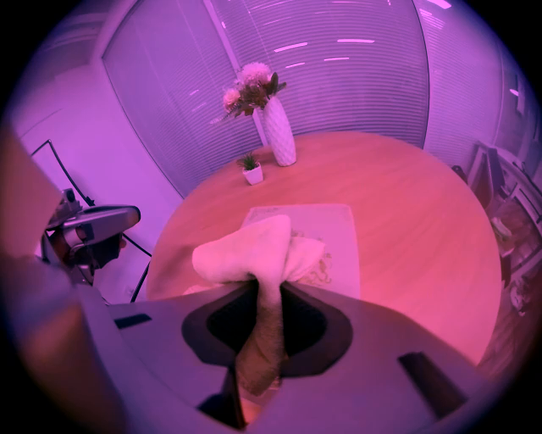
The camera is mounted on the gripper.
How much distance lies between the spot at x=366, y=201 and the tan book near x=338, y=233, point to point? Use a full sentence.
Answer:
Measured in 3D, the distance from the spot at x=366, y=201 to the tan book near x=338, y=233 is 13.0 cm.
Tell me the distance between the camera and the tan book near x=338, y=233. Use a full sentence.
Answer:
From the viewpoint of this photo, the tan book near x=338, y=233 is 12.9 cm away.
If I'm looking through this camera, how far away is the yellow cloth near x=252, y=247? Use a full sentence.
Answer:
The yellow cloth near x=252, y=247 appears at a camera distance of 11.1 cm.
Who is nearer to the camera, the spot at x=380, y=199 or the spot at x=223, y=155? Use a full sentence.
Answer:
Comparing the spot at x=380, y=199 and the spot at x=223, y=155, the smaller distance from the camera belongs to the spot at x=380, y=199.
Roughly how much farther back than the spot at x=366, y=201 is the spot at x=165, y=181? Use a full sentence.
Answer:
The spot at x=165, y=181 is more remote from the camera than the spot at x=366, y=201 by 86.0 cm.
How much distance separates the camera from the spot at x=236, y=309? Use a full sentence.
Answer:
Measured from the camera, the spot at x=236, y=309 is 7.0 cm away.
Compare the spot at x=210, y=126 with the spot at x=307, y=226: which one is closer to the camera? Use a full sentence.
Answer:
Of the spot at x=210, y=126 and the spot at x=307, y=226, the one in front from the camera's view is the spot at x=307, y=226.
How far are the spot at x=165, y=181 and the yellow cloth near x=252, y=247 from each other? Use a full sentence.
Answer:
Measured point to point, the spot at x=165, y=181 and the yellow cloth near x=252, y=247 are 148.5 cm apart.
